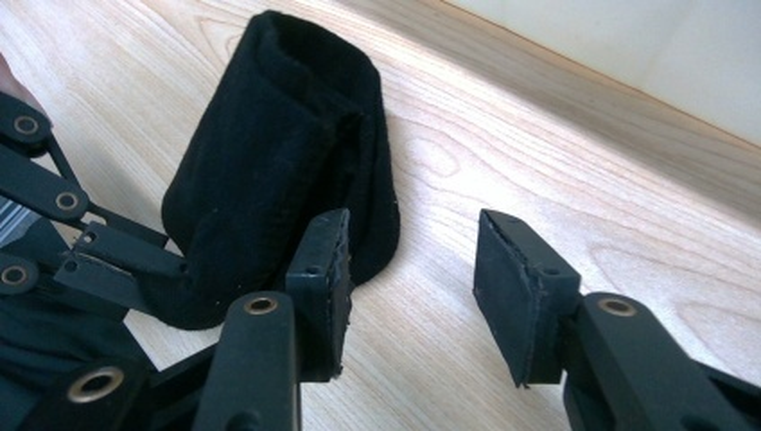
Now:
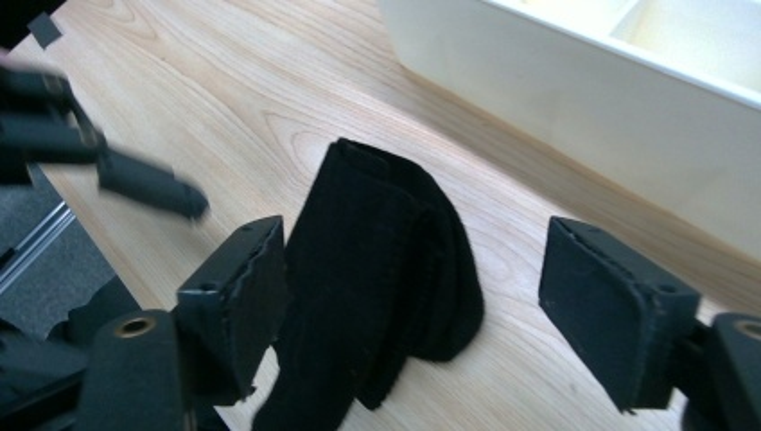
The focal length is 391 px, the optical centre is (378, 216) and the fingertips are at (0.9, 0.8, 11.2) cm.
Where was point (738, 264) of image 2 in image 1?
[714, 144]
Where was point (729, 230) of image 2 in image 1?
[704, 97]
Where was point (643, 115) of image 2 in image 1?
out of view
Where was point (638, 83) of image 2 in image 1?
out of view
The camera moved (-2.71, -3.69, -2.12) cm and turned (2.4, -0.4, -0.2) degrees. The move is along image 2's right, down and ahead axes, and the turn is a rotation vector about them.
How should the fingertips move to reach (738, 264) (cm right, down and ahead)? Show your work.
Match in image 1: (714, 144)
Lens distortion: small
Corrected for the turn = (714, 144) rotated by (-2.4, 0.4, 0.2) degrees = (717, 162)
Shift in y = 162 − 264 = -102 px
Pixels from centre = 162 − 216 = -54 px
Depth = (focal length × move down − pixels from centre × move ahead) ÷ shift = (391 × (-3.69) − (-54) × (-2.12)) ÷ (-102) = (-1442.79 − 114.48) ÷ (-102) = -1557.27 ÷ (-102) = 15.3 cm
Right of the camera = (x − centre x) × depth ÷ focal length = (738 − 378) × 15.3 ÷ 391 = 14.1 cm
Down from the camera = (y − centre y) × depth ÷ focal length = (264 − 216) × 15.3 ÷ 391 = 1.9 cm
From the fingertips = (right, down, depth) − fingertips = (14.1, 1.9, 15.3) − (0.9, 0.8, 11.2) = (13.2, 1.1, 4.1) cm
Between the fingers? no
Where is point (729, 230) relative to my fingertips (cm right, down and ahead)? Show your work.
Match in image 1: (704, 97)
Lens distortion: small
Corrected for the turn = (704, 97) rotated by (-2.4, 0.4, 0.2) degrees = (705, 115)
Shift in y = 115 − 230 = -115 px
Pixels from centre = 115 − 216 = -101 px
Depth = (focal length × move down − pixels from centre × move ahead) ÷ shift = (391 × (-3.69) − (-101) × (-2.12)) ÷ (-115) = (-1442.79 − 214.12) ÷ (-115) = -1656.91 ÷ (-115) = 14.4 cm
Right of the camera ≈ 13.1 cm
Down from the camera ≈ 0.5 cm
From the fingertips = (right, down, depth) − fingertips = (13.1, 0.5, 14.4) − (0.9, 0.8, 11.2) = (12.2, -0.3, 3.2) cm
Between the fingers? no
